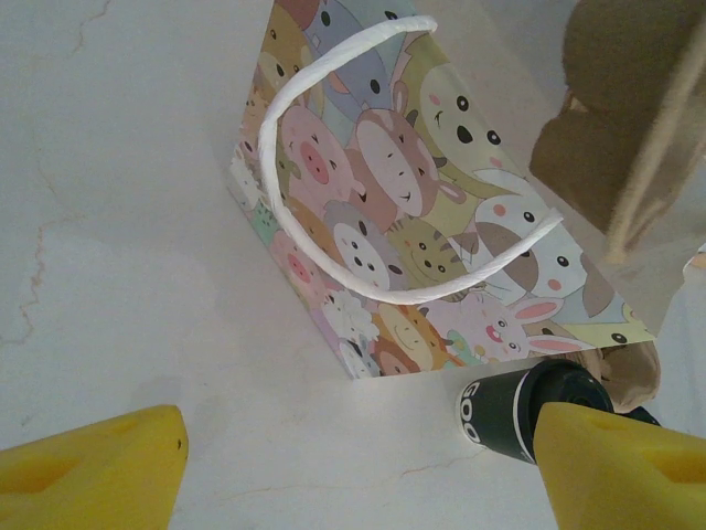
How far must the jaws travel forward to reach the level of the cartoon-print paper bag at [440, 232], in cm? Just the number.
11.7
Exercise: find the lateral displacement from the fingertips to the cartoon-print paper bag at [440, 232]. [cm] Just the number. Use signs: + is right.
+3.7
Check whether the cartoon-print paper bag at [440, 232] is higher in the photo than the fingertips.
yes
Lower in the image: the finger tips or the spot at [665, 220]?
the finger tips
